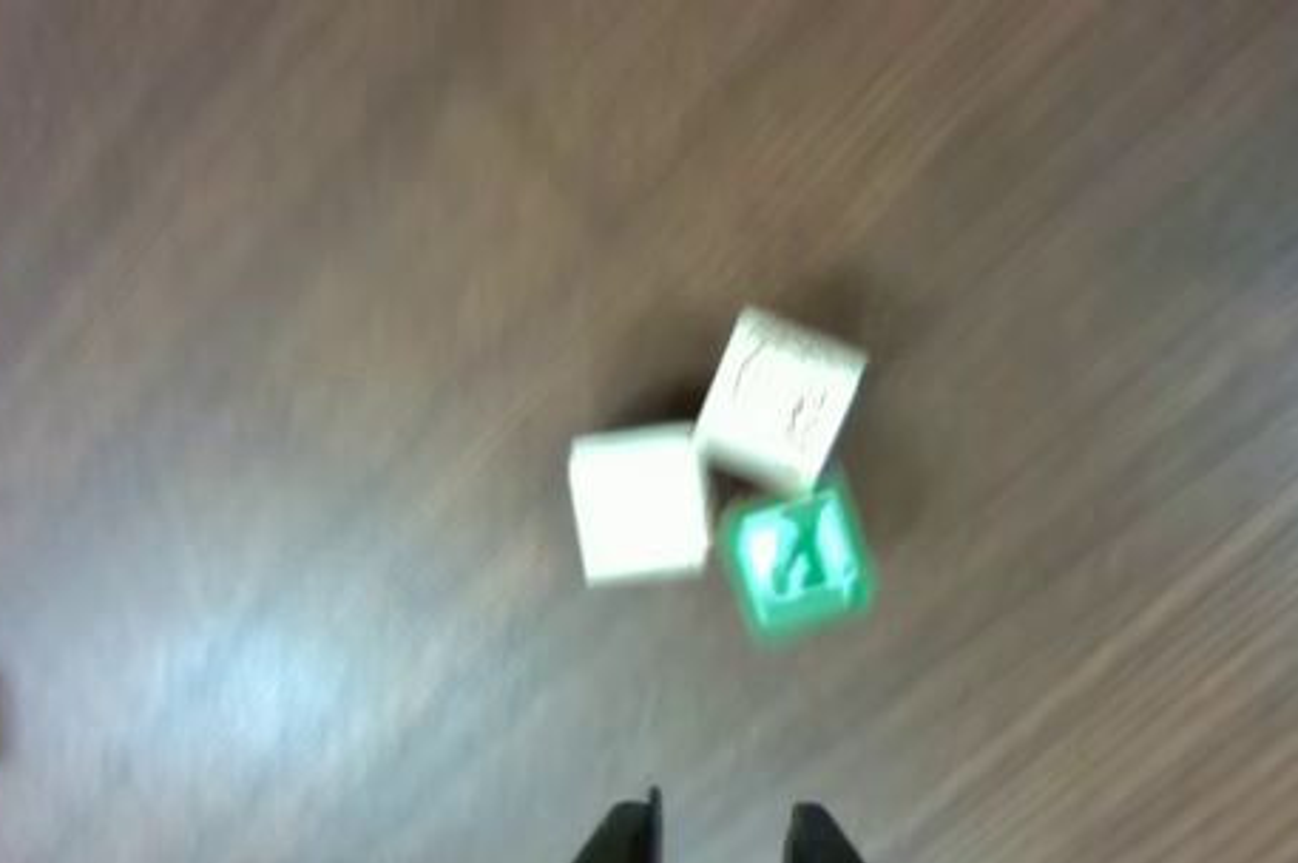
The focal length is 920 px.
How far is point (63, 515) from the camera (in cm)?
26.7
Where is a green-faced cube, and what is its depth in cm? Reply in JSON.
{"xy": [796, 554], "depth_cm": 21.5}
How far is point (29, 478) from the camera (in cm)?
26.5
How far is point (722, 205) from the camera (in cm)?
23.0
